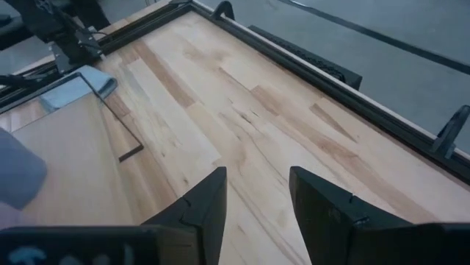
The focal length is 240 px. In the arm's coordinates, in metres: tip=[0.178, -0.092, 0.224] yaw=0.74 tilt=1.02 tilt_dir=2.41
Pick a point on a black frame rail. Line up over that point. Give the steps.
Black frame rail: at (428, 146)
Where the gripper would land: (275, 264)
Offset right in the picture ≈ 0.232 m
Offset up in the picture ≈ 0.140 m
Picture right, in the arm's axes = (cos(yaw), sin(yaw)) = (cos(0.74), sin(0.74)) = (0.738, 0.674)
Picture up, in the arm's axes = (-sin(yaw), cos(yaw)) = (-0.674, 0.738)
Move = offset right * picture right + offset up * picture up = 0.232 * (0.738, 0.674) + 0.140 * (-0.674, 0.738) = (0.077, 0.260) m
Goal = tip + move = (0.178, -0.092) + (0.077, 0.260) = (0.255, 0.168) m
Distance to move = sqrt(0.077^2 + 0.260^2) = 0.271 m
Already lined up (within 0.02 m)? 0.271 >= 0.02, so no
